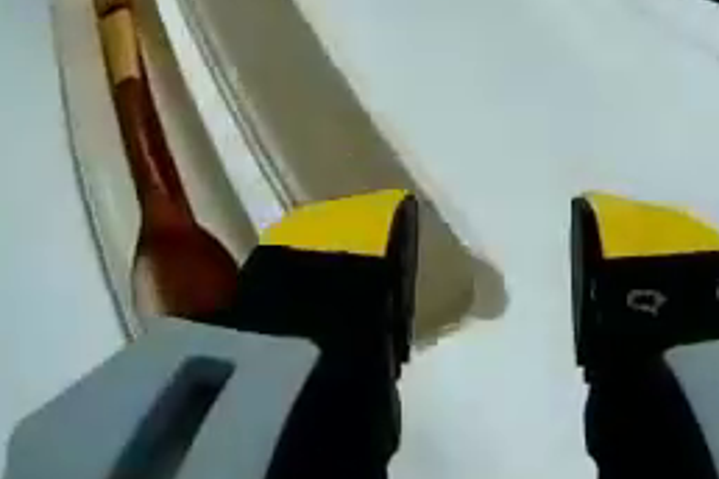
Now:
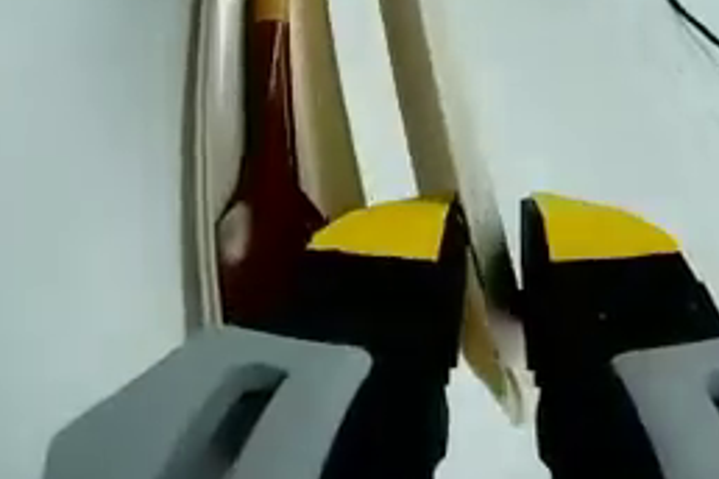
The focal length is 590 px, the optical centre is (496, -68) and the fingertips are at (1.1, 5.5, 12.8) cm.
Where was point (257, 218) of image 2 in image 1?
[162, 256]
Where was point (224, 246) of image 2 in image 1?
[139, 287]
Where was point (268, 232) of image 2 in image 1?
[172, 259]
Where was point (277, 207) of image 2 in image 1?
[178, 241]
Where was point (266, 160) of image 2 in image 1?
[158, 202]
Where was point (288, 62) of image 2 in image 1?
[154, 110]
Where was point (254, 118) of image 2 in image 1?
[139, 167]
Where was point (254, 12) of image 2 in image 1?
[114, 74]
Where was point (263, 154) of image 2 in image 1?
[155, 197]
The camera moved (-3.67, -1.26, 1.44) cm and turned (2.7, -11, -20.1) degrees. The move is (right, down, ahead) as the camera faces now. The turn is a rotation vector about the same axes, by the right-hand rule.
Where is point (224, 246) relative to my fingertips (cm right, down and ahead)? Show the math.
Match in image 1: (139, 287)
Lens distortion: large, but it has little effect on this depth
Corrected for the turn = (139, 287) rotated by (-2.7, 11, 20.1) degrees = (179, 170)
Disparity in y = 170 - 246 = -76 px
Pixels from centre = 170 - (-68) = 238 px
Depth = (focal length * move down - pixels from centre * move ahead) / disparity = (590 * (-1.26) - 238 * 1.44) / (-76) = (-743.4 - 342.72) / (-76) = -1086.12 / (-76) = 14.3 cm
Right of the camera ≈ -8.1 cm
Down from the camera ≈ 9.3 cm
From the fingertips = (right, down, depth) - fingertips = (-8.1, 9.3, 14.3) - (1.1, 5.5, 12.8) = (-9.2, 3.8, 1.5) cm
Is that point where the fingertips would close? no
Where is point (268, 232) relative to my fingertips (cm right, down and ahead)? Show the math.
Match in image 1: (172, 259)
Lens distortion: large, but it has little effect on this depth
Corrected for the turn = (172, 259) rotated by (-2.7, 11, 20.1) degrees = (213, 158)
Disparity in y = 158 - 232 = -74 px
Pixels from centre = 158 - (-68) = 226 px
Depth = (focal length * move down - pixels from centre * move ahead) / disparity = (590 * (-1.26) - 226 * 1.44) / (-74) = (-743.4 - 325.44) / (-74) = -1068.84 / (-74) = 14.4 cm
Right of the camera ≈ -6.6 cm
Down from the camera ≈ 8.6 cm
From the fingertips = (right, down, depth) - fingertips = (-6.6, 8.6, 14.4) - (1.1, 5.5, 12.8) = (-7.7, 3.1, 1.6) cm
Is that point where the fingertips would close? no
